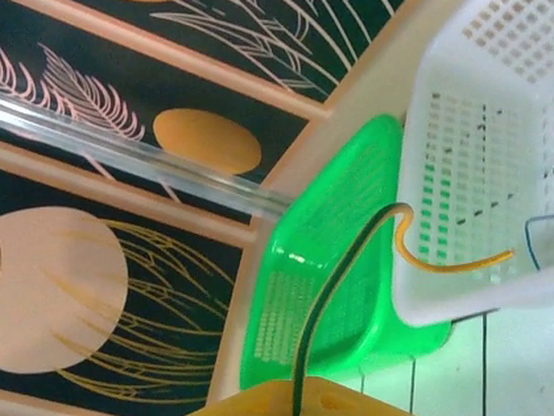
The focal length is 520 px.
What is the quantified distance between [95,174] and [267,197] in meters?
0.293

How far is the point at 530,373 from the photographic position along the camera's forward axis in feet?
1.206

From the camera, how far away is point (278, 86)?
69.1cm

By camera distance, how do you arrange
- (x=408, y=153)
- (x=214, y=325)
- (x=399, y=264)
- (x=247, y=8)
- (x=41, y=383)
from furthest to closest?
(x=214, y=325)
(x=41, y=383)
(x=247, y=8)
(x=408, y=153)
(x=399, y=264)

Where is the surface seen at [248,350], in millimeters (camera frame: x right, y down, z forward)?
(-39, 197, 719)

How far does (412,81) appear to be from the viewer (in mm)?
627

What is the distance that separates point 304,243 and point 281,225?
0.145 feet

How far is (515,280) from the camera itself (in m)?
0.266

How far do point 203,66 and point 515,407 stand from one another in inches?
20.81

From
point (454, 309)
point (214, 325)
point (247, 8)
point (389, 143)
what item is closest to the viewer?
point (454, 309)

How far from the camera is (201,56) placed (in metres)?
0.669

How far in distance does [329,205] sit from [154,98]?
0.991 feet

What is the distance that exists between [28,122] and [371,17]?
1.897ft

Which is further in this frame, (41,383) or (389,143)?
(41,383)

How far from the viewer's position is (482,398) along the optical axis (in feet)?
1.326

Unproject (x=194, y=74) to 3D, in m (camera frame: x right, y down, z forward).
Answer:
(-0.110, -0.179, 0.702)

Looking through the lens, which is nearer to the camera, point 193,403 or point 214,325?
point 193,403

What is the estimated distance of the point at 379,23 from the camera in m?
0.569

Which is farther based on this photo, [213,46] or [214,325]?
[214,325]

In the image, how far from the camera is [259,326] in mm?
738

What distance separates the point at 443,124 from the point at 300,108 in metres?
0.315

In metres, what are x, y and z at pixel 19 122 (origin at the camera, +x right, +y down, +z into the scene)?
(-0.413, -0.137, 0.836)

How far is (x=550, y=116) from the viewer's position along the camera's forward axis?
0.431 m
